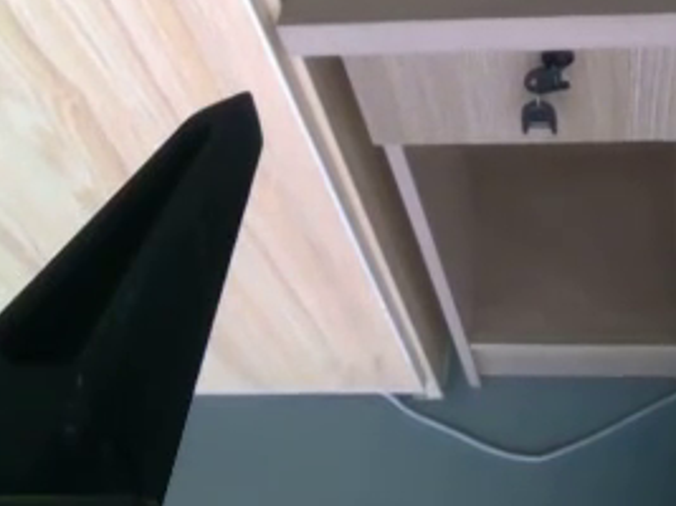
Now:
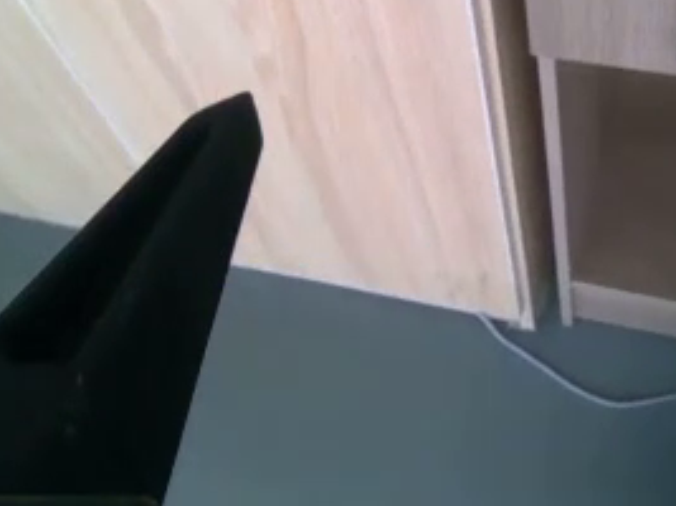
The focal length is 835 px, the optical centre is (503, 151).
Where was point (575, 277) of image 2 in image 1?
[473, 340]
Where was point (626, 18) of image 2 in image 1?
[463, 98]
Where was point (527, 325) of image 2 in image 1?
[434, 394]
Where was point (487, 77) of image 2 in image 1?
[332, 174]
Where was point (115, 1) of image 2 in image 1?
out of view
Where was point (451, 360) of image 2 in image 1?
[361, 446]
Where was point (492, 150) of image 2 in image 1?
[355, 243]
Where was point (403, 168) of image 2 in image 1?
[265, 274]
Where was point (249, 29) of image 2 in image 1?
[60, 165]
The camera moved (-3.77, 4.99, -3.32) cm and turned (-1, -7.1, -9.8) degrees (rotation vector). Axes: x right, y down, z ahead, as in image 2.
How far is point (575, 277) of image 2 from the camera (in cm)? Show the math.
In image 1: (473, 340)
Lens distortion: small
Corrected for the turn = (473, 340) rotated by (1, 7.1, 9.8) degrees = (546, 326)
Disparity in y = 326 - 277 = 49 px
Pixels from centre = 326 - 151 = 175 px
Depth = (focal length × move down - pixels from centre × move ahead) / disparity = (835 × 4.99 - 175 × (-3.32)) / 49 = (4166.65 - (-581)) / 49 = 4747.65 / 49 = 96.9 cm
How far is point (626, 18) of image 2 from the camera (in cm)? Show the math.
In image 1: (463, 98)
Lens distortion: small
Corrected for the turn = (463, 98) rotated by (1, 7.1, 9.8) degrees = (577, 86)
Disparity in y = 86 - 18 = 68 px
Pixels from centre = 86 - 151 = -65 px
Depth = (focal length × move down - pixels from centre × move ahead) / disparity = (835 × 4.99 - (-65) × (-3.32)) / 68 = (4166.65 - 215.8) / 68 = 3950.85 / 68 = 58.1 cm
